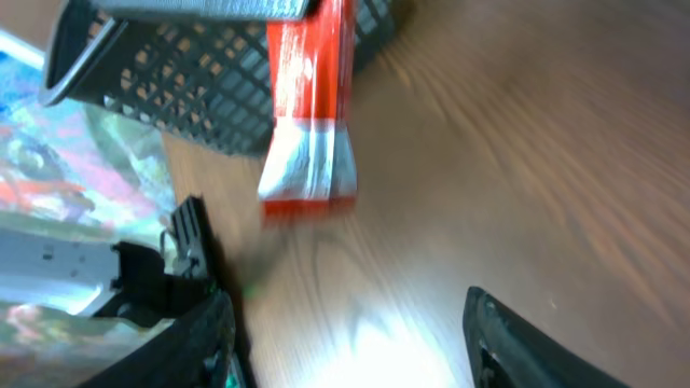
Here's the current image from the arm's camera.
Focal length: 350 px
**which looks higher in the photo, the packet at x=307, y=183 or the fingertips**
The packet at x=307, y=183

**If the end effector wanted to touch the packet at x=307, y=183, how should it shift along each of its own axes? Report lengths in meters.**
0.011 to the left, 0.028 up, 0.030 forward

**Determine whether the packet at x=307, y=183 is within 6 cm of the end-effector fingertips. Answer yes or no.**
Yes

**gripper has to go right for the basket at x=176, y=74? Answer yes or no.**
No

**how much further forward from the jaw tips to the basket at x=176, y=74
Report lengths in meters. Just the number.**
0.351

